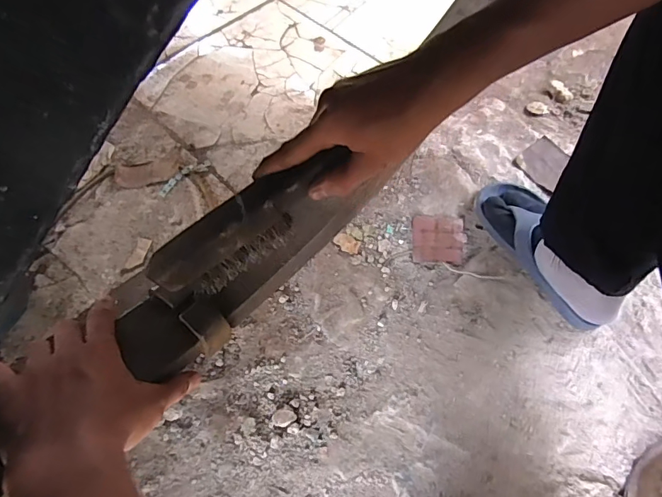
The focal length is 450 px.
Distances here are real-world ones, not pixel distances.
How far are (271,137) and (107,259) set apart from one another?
34.1cm

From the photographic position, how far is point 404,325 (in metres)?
0.643

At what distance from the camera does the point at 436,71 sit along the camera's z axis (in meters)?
0.299

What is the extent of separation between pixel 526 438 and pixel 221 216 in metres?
0.481

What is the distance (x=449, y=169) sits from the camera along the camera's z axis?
748 mm

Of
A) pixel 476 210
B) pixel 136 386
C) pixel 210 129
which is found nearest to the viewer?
pixel 136 386

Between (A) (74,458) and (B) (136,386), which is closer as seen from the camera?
(A) (74,458)

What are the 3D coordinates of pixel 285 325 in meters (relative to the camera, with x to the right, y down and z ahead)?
(-0.064, 0.109, 0.648)

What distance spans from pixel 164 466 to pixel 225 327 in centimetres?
29.3

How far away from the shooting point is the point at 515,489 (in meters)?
0.546

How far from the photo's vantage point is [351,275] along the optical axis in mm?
678

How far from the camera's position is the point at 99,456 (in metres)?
0.240

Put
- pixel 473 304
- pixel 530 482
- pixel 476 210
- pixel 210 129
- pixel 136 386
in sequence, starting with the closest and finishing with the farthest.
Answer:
pixel 136 386 → pixel 530 482 → pixel 473 304 → pixel 476 210 → pixel 210 129

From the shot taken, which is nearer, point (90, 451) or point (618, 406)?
point (90, 451)

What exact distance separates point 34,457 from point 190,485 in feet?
1.194

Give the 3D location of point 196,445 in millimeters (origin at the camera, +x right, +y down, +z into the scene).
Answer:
(-167, 244, 570)

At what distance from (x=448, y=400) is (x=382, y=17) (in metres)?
0.805

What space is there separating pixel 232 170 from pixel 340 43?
38.9 centimetres

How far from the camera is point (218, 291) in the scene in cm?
38.6

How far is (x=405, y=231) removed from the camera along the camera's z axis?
717 millimetres

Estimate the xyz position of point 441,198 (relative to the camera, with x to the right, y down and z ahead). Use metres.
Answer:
(0.180, -0.081, 0.730)

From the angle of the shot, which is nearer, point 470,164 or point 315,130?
point 315,130

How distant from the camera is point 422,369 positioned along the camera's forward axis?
24.20 inches
